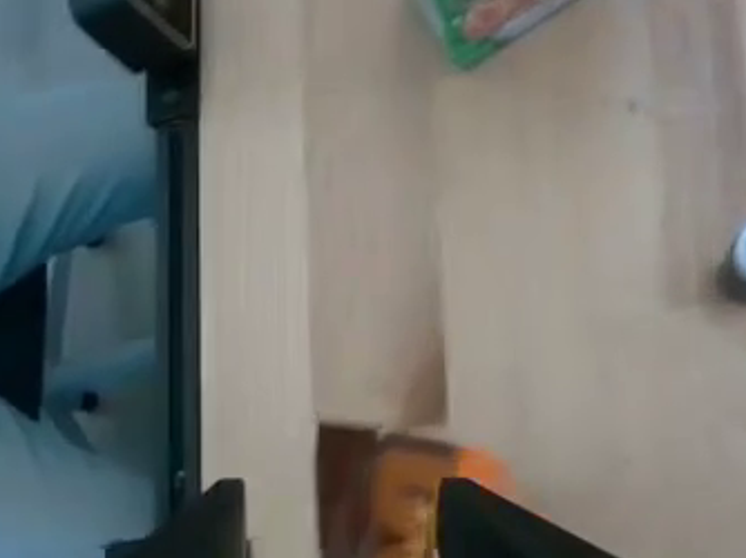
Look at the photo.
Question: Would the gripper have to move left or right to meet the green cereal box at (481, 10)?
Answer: Right

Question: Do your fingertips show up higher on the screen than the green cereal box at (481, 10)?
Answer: No

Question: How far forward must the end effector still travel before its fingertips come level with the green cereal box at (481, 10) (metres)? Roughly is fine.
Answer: About 0.15 metres

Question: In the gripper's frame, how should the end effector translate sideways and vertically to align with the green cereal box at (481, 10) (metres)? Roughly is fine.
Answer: 0.05 metres right; 0.09 metres up

